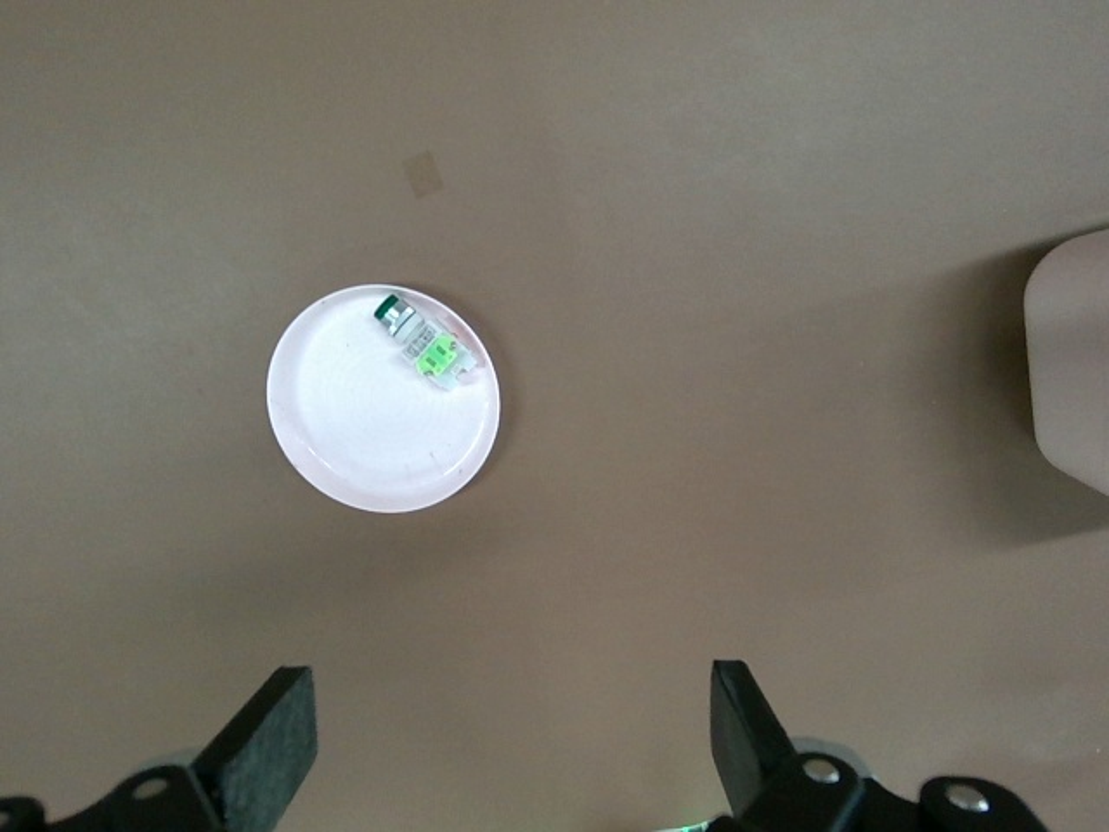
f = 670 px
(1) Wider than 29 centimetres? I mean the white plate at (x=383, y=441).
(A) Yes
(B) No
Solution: (B)
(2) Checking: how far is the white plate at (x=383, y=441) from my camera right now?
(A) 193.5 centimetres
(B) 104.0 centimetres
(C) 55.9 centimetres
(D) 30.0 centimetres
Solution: (C)
